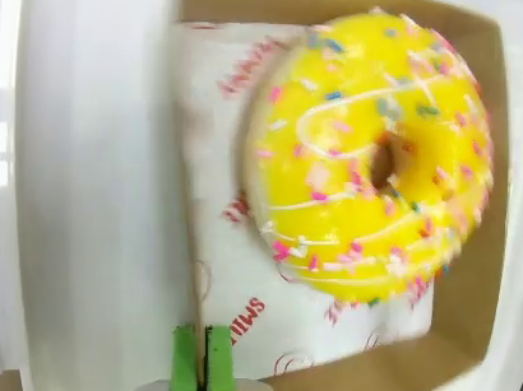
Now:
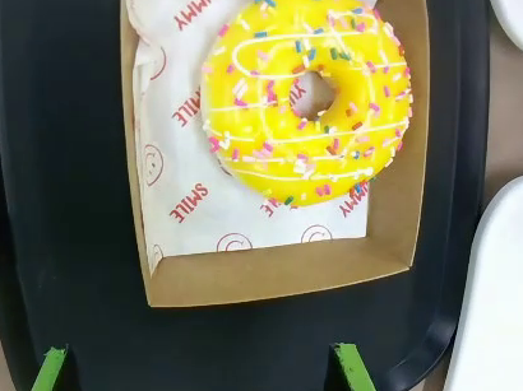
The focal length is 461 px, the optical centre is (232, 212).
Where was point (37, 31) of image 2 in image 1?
out of view
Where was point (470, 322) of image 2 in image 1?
out of view
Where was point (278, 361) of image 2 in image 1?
out of view
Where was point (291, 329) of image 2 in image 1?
out of view
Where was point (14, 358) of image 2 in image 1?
out of view
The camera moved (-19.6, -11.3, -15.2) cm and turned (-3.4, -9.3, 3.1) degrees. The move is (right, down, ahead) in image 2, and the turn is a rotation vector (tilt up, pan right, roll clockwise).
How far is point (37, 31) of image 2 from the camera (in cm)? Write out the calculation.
Match in image 1: out of view, so can't triangulate
Estimated depth ≈ 18.2 cm
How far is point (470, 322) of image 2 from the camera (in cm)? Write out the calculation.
Match in image 1: out of view, so can't triangulate
Estimated depth ≈ 25.2 cm
